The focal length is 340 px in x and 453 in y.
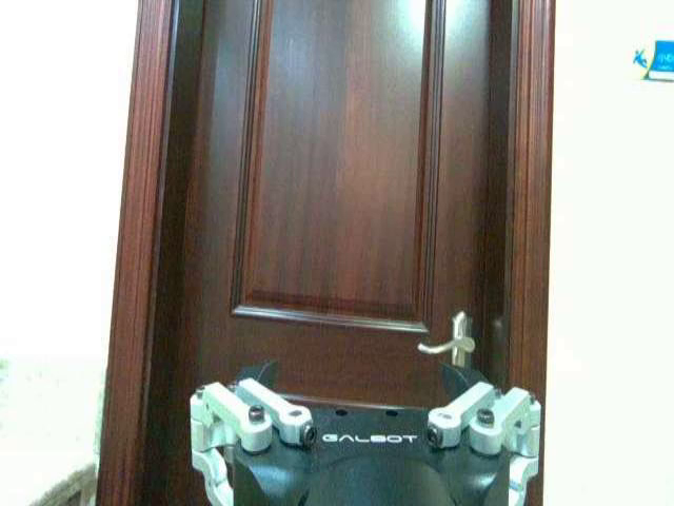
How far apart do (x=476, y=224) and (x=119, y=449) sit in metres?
0.78

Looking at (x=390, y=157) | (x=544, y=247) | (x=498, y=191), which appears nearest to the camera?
(x=544, y=247)

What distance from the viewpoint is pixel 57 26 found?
69.5cm

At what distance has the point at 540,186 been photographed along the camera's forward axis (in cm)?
63.8

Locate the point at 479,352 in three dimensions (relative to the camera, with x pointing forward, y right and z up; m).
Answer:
(0.730, 0.292, -0.149)

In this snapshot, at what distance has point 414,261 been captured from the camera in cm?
74.9

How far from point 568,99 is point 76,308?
100.1 centimetres

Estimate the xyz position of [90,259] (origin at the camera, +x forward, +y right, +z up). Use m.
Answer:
(0.668, -0.493, -0.001)

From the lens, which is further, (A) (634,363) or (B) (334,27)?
(B) (334,27)

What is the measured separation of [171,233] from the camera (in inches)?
27.43

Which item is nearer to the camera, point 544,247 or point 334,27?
point 544,247

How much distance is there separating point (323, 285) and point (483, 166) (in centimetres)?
40.3

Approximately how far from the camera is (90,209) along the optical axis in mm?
674

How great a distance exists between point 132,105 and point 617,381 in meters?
1.00

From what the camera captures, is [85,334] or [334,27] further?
[334,27]

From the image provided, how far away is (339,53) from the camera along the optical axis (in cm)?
77.3

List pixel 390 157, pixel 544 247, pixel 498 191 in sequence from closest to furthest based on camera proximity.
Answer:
pixel 544 247, pixel 498 191, pixel 390 157

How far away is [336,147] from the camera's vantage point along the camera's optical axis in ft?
2.50

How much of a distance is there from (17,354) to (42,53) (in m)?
0.45

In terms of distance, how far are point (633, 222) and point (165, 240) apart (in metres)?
0.91

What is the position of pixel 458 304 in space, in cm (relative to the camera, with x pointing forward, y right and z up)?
(74.3, 25.2, -7.3)

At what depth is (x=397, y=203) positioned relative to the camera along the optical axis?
755 millimetres

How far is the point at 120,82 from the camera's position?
68.8 centimetres
